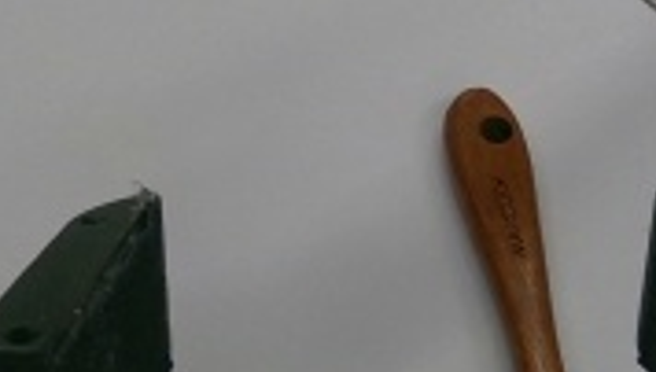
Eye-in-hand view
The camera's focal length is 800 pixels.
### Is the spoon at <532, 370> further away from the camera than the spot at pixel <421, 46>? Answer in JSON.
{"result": false}

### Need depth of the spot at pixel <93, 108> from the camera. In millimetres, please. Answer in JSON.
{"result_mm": 251}

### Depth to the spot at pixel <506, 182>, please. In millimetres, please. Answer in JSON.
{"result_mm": 223}

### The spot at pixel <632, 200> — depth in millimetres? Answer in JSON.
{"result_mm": 230}

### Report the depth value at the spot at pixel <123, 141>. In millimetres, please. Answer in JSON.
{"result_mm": 244}

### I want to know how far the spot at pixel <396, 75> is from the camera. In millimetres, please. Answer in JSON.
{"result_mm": 255}

